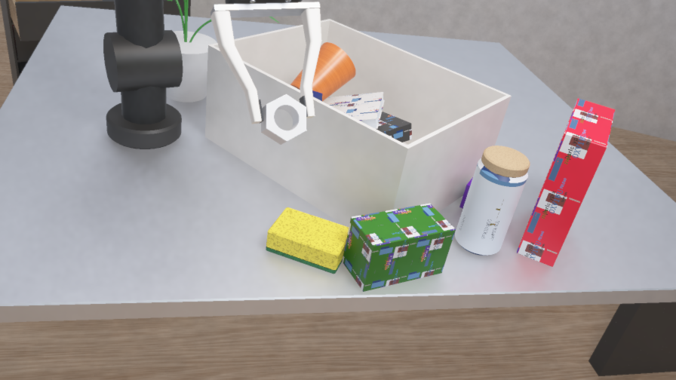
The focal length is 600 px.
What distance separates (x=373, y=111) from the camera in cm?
95.8

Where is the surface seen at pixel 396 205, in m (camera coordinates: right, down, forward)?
(0.081, 0.021, 0.833)

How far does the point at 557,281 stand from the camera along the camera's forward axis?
0.870 metres

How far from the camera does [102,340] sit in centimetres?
166.9

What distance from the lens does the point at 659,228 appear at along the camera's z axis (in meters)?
1.035

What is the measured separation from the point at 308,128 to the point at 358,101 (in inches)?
7.09

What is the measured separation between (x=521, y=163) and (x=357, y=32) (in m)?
0.461

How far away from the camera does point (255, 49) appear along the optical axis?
41.32 inches

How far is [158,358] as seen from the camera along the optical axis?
1.646 metres

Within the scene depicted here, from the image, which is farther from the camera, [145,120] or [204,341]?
[204,341]

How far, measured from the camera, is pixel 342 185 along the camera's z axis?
2.887 ft

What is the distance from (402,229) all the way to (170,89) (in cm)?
59.4

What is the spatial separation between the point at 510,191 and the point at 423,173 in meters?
0.121

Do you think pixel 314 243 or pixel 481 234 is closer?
pixel 314 243

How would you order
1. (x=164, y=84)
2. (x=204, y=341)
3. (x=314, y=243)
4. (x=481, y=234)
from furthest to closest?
(x=204, y=341) → (x=164, y=84) → (x=481, y=234) → (x=314, y=243)

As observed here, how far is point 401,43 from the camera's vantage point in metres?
1.643

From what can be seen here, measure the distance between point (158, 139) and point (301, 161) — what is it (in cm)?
25.6

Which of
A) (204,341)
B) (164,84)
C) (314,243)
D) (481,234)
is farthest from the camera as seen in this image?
(204,341)

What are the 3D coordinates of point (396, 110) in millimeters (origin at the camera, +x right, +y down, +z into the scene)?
(111, -151, 1139)

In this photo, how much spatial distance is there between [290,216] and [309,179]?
96mm

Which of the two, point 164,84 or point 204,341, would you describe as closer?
point 164,84

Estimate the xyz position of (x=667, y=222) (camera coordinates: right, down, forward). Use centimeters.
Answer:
(57.8, 5.8, 105.6)

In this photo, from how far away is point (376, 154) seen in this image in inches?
32.18
